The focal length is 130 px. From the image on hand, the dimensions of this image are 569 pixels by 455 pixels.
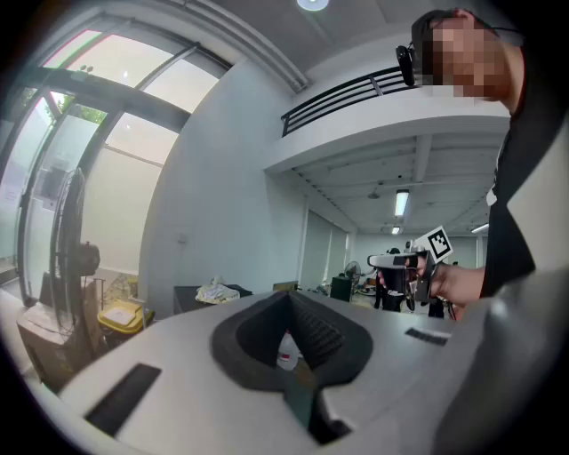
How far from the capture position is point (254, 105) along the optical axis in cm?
171.0

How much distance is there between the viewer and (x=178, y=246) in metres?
1.078

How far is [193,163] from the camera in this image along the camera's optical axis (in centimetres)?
116.8

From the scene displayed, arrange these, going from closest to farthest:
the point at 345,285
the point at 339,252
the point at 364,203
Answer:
the point at 345,285, the point at 364,203, the point at 339,252

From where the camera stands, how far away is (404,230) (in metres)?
3.991

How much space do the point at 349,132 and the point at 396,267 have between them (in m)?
1.379

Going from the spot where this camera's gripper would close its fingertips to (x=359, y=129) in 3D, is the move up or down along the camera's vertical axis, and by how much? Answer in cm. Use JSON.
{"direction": "up", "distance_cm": 97.6}

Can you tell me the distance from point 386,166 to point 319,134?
1181 mm

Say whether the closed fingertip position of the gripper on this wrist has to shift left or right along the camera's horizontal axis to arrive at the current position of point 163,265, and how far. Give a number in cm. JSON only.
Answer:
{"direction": "left", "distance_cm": 112.8}

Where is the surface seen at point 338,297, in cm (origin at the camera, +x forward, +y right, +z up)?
(260.8, 118.1, -156.8)

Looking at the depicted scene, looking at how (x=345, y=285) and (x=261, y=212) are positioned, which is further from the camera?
(x=345, y=285)

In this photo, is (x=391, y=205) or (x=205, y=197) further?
(x=391, y=205)

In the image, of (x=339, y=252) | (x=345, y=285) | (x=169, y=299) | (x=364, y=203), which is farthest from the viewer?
(x=339, y=252)

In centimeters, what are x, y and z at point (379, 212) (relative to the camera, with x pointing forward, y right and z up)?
(342.7, 277.5, 38.2)

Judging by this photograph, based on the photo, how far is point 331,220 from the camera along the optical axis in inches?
153.48

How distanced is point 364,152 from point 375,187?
1.040 metres

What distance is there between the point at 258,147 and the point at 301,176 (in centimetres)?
99.1

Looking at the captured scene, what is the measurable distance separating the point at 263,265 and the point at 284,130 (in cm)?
229.6

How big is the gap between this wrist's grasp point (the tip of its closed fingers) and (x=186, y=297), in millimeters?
1031

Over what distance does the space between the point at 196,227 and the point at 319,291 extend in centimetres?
338.0

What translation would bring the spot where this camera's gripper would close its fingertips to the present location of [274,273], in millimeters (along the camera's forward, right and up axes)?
(1910, -166, -691)

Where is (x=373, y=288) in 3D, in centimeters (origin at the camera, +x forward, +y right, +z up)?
(404.4, 323.2, -226.6)

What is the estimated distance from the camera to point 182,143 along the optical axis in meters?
1.059

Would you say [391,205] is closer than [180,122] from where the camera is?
No

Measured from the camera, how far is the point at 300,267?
2.504 m

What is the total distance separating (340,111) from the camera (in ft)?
3.871

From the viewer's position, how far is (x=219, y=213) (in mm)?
1404
